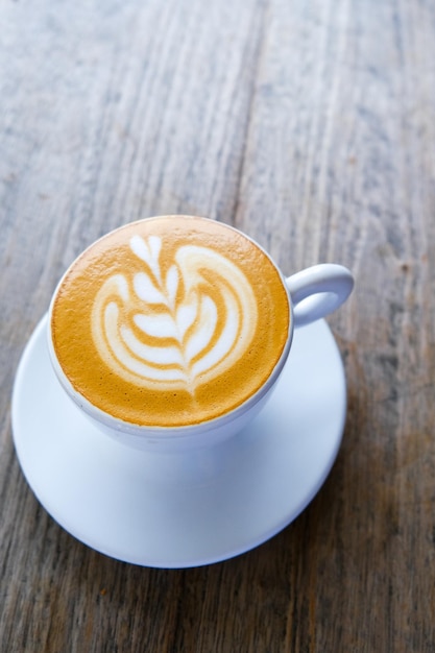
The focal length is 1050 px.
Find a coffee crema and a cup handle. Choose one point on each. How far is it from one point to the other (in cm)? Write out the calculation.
Coffee crema: at (170, 320), depth ≈ 43.3 cm
Cup handle: at (318, 291), depth ≈ 45.2 cm
Offset across the image ≈ 6.4 cm
Depth offset = 45.2 − 43.3 = 1.9 cm
Straight-line distance = √(offset across the image² + depth offset²) = √(6.4² + 1.9²) = 6.7 cm
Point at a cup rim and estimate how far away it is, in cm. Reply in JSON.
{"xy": [170, 429], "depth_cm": 41.1}
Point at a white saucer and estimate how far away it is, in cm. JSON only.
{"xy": [182, 483], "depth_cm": 45.8}
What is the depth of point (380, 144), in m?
0.592
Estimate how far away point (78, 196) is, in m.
0.567
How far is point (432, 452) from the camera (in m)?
0.499
